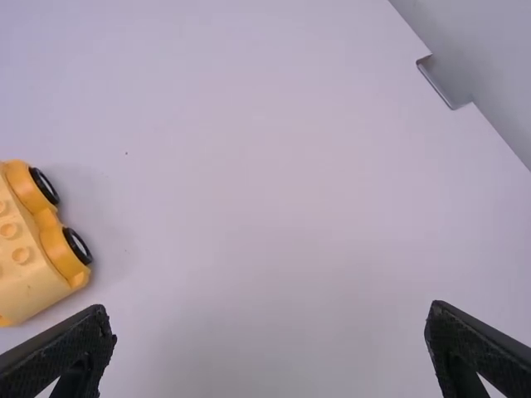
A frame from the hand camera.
Question: Along the approach vector, what's the offset from the TCP to the rounded yellow plastic studded block? Report lengths in millimetres. Answer in JSON.
Answer: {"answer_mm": 75}

Question: Can you confirm the rounded yellow plastic studded block lies to the right of the end effector? Answer in JSON.
Answer: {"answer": false}

